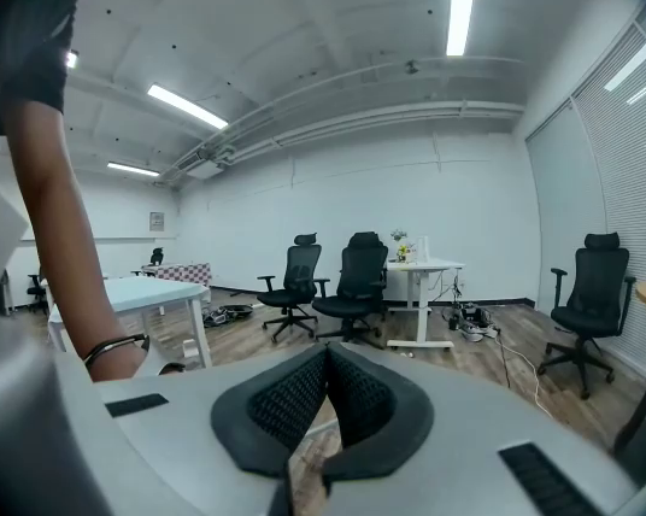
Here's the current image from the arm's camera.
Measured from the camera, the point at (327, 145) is 9ft away.
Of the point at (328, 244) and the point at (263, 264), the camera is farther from the point at (263, 264).
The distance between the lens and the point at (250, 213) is 12ft.
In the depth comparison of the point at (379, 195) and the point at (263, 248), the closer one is the point at (379, 195).
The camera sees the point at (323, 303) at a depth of 5ft.
